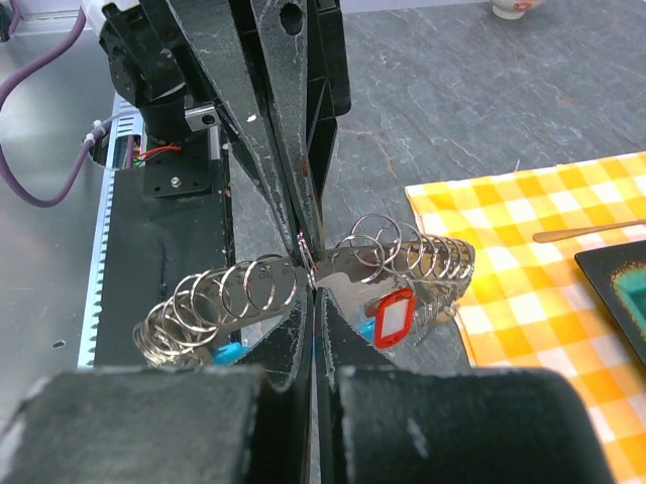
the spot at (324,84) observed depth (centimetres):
17
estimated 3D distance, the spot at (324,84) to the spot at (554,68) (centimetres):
53
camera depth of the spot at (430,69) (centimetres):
54
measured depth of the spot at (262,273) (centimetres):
15
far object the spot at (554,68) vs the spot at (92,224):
spot at (554,68)
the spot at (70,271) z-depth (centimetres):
37
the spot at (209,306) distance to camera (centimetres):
16
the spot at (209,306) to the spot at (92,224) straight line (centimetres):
31
